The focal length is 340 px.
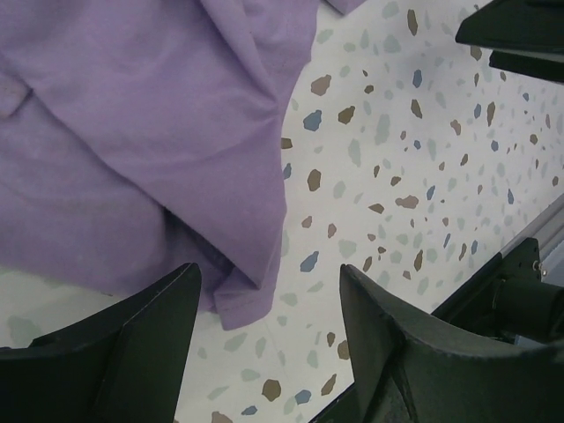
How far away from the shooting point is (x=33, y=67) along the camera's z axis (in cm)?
13.7

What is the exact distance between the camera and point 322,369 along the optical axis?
27.4cm

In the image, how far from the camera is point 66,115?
14.5 cm

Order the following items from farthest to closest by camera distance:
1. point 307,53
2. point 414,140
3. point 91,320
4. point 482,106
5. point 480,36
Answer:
point 482,106 → point 414,140 → point 307,53 → point 480,36 → point 91,320

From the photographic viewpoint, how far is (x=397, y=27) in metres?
0.279

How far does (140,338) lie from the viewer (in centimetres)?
8.7

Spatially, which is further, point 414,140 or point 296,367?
point 414,140

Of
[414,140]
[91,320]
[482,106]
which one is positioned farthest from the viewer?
[482,106]

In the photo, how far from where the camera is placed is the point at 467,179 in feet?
1.167

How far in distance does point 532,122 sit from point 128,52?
0.459 metres

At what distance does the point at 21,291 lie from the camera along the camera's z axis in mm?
164

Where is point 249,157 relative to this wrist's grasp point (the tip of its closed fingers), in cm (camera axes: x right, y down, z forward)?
(-1.2, -5.5, 3.8)

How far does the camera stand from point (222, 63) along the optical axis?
0.559ft

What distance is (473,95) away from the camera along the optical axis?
0.346m

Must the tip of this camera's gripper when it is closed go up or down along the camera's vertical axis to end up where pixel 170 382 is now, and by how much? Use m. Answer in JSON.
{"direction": "down", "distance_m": 0.030}

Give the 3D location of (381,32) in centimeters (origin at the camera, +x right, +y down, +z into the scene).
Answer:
(7.4, -14.4, 27.0)

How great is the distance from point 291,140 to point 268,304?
11.0 cm

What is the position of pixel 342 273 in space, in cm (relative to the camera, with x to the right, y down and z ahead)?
(2.3, 2.5, 14.5)

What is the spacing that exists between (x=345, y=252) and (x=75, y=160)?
0.193 meters

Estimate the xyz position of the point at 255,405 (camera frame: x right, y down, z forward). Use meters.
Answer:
(-0.023, 0.136, 0.243)

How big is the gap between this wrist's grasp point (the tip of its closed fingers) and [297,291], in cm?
11.0

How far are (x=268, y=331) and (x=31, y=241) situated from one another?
15.3cm

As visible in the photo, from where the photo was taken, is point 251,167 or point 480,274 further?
point 480,274

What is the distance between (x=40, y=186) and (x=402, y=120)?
261 mm

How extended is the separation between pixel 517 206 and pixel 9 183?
0.489 meters

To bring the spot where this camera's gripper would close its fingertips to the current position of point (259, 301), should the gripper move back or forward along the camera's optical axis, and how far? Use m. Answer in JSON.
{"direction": "forward", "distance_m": 0.055}

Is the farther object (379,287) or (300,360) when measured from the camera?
(300,360)
